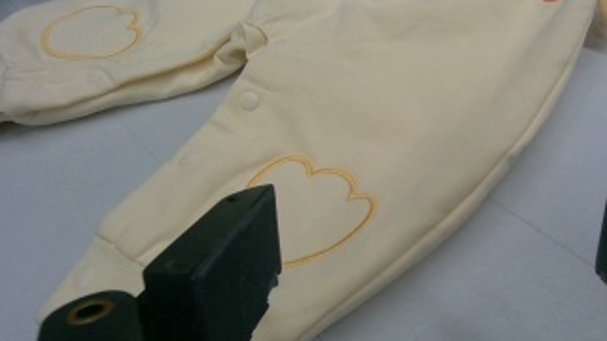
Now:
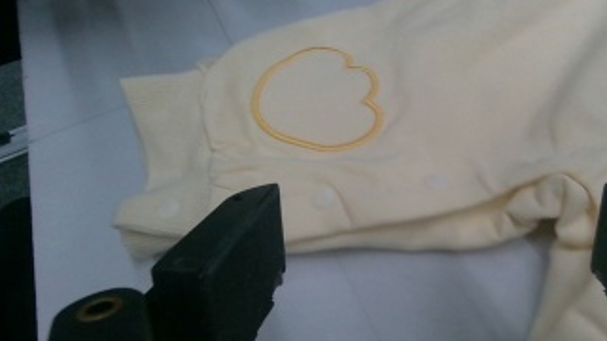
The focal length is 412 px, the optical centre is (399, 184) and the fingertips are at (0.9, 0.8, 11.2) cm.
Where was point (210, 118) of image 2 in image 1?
[4, 50]
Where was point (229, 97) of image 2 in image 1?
[20, 38]
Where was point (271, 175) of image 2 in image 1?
[54, 71]
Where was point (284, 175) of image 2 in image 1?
[65, 69]
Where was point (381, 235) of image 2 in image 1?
[139, 88]
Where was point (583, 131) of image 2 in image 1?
[266, 7]
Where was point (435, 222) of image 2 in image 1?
[176, 74]
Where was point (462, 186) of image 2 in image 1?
[192, 51]
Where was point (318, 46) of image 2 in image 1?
[94, 6]
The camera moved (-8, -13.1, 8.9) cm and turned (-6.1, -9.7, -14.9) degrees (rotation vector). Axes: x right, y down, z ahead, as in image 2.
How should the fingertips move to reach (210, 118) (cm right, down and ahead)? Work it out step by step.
Same point in image 1: (4, 50)
Lens distortion: small
Corrected for the turn = (4, 50) rotated by (6.1, 9.7, 14.9) degrees = (151, -62)
Parallax in y = -62 − 118 = -180 px
Pixels from centre = -62 − 184 = -246 px
Depth = (focal length × move down − pixels from centre × move ahead) ÷ parallax = (412 × (-13.1) − (-246) × 8.9) ÷ (-180) = (-5397.2 − (-2189.4)) ÷ (-180) = -3207.8 ÷ (-180) = 17.8 cm
Right of the camera = (x − centre x) × depth ÷ focal length = (210 − 399) × 17.8 ÷ 412 = -8.2 cm
Down from the camera = (y − centre y) × depth ÷ focal length = (118 − 184) × 17.8 ÷ 412 = -2.9 cm
Offset = (right, down, depth) − fingertips = (-8.2, -2.9, 17.8) − (0.9, 0.8, 11.2) = (-9.1, -3.7, 6.6) cm
Between the fingers? no
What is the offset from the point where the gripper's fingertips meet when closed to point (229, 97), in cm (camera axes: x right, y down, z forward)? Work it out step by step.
Same point in image 1: (20, 38)
Lens distortion: small
Corrected for the turn = (20, 38) rotated by (6.1, 9.7, 14.9) degrees = (166, -71)
Parallax in y = -71 − 97 = -168 px
Pixels from centre = -71 − 184 = -255 px
Depth = (focal length × move down − pixels from centre × move ahead) ÷ parallax = (412 × (-13.1) − (-255) × 8.9) ÷ (-168) = (-5397.2 − (-2269.5)) ÷ (-168) = -3127.7 ÷ (-168) = 18.6 cm
Right of the camera = (x − centre x) × depth ÷ focal length = (229 − 399) × 18.6 ÷ 412 = -7.7 cm
Down from the camera = (y − centre y) × depth ÷ focal length = (97 − 184) × 18.6 ÷ 412 = -3.9 cm
Offset = (right, down, depth) − fingertips = (-7.7, -3.9, 18.6) − (0.9, 0.8, 11.2) = (-8.6, -4.7, 7.4) cm
Between the fingers? no
